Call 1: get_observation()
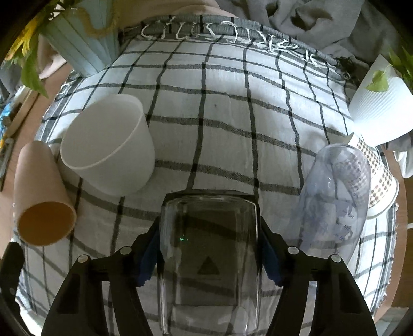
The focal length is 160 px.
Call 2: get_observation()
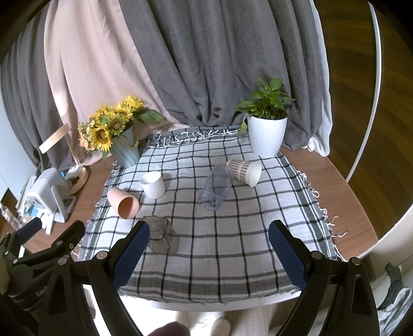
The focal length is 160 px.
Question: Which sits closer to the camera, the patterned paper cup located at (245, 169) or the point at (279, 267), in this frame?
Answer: the point at (279, 267)

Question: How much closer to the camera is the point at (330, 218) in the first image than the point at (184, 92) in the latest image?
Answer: 0.401 m

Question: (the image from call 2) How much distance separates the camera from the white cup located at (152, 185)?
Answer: 0.419 m

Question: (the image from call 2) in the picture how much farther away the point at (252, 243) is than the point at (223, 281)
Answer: 0.055 m

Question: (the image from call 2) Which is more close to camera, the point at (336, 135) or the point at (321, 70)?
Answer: the point at (321, 70)

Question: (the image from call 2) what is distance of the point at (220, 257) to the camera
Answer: 0.312 m

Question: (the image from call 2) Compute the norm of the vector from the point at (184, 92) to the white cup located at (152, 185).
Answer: 0.364 m

